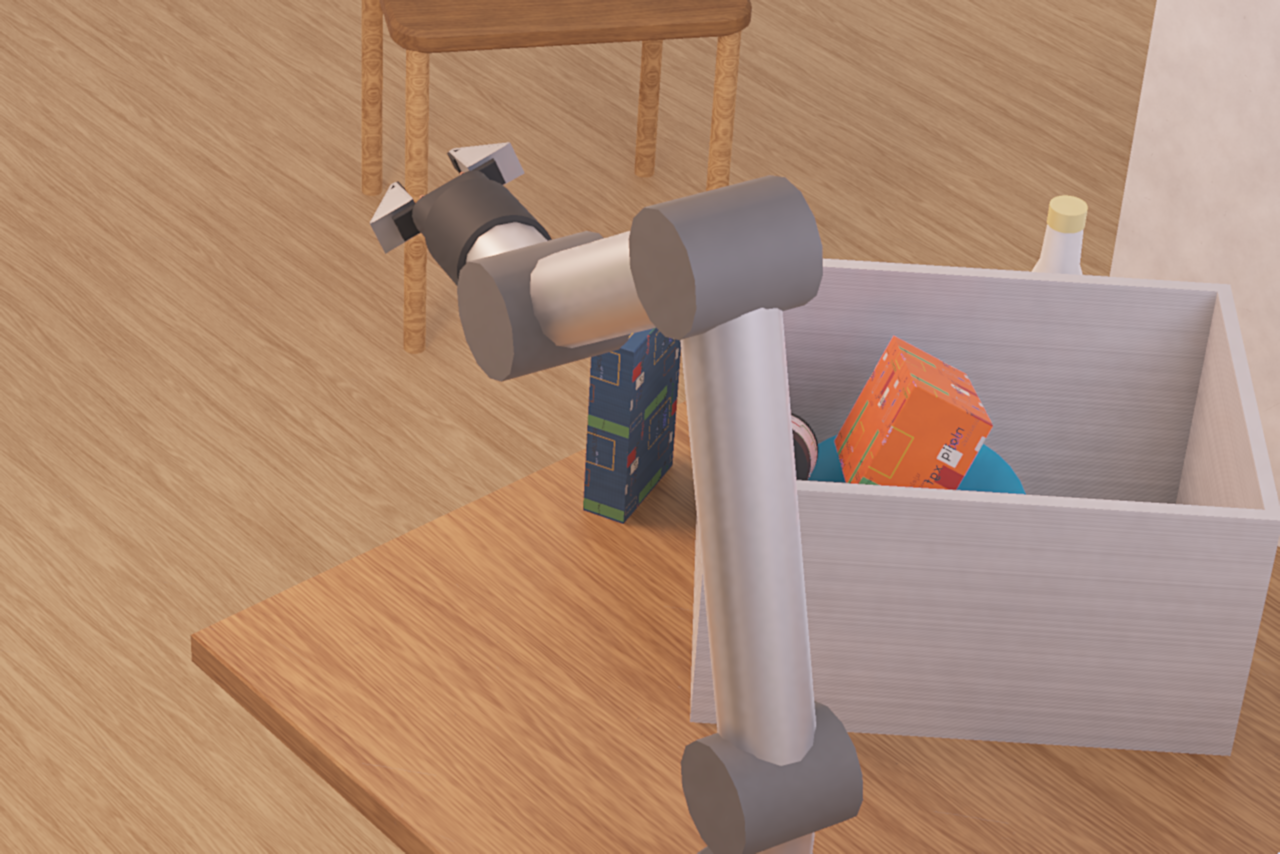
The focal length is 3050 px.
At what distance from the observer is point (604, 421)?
239.0 centimetres

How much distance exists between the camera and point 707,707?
2242 mm

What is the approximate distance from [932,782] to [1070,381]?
37.8cm

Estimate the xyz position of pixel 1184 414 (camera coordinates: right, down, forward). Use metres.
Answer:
(0.433, -0.010, 2.426)

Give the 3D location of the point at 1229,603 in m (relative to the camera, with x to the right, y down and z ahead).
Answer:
(0.419, 0.125, 2.168)

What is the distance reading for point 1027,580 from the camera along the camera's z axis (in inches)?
85.12

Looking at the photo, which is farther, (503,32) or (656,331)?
(503,32)

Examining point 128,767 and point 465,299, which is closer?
point 465,299

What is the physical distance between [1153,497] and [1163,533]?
346mm

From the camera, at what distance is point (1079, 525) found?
83.93 inches

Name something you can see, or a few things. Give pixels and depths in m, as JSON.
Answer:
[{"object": "box", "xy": [630, 423], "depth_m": 2.381}]

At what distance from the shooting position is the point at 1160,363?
2398 millimetres

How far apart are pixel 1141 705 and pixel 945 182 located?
6.879ft

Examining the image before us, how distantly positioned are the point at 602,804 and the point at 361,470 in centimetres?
151.4

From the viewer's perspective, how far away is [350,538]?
11.598 feet

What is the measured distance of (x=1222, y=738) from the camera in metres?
2.24

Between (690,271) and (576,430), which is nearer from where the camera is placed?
(690,271)

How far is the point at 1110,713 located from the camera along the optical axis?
2232mm
